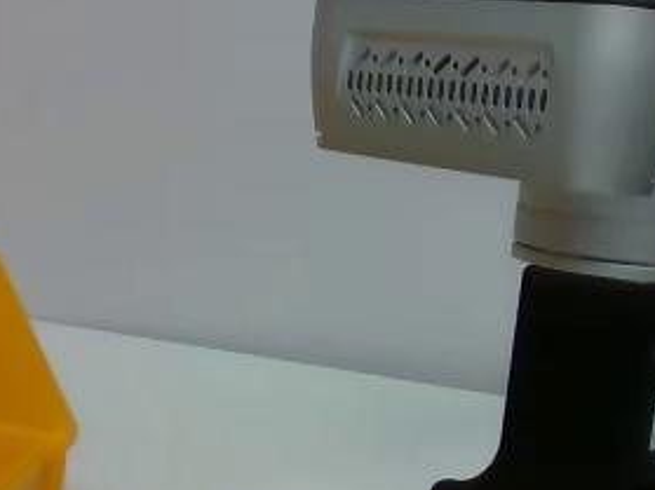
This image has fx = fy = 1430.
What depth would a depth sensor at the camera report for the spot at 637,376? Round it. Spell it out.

thirty-six centimetres

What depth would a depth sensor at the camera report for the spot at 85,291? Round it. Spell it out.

eighty-four centimetres

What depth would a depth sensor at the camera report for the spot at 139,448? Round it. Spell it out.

sixty-six centimetres

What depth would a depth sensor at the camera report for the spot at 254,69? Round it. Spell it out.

eighty centimetres

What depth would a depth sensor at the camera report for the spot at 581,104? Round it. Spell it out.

thirty-one centimetres

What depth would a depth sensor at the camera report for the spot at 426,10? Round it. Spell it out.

thirty-four centimetres

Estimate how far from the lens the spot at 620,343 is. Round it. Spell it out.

thirty-six centimetres

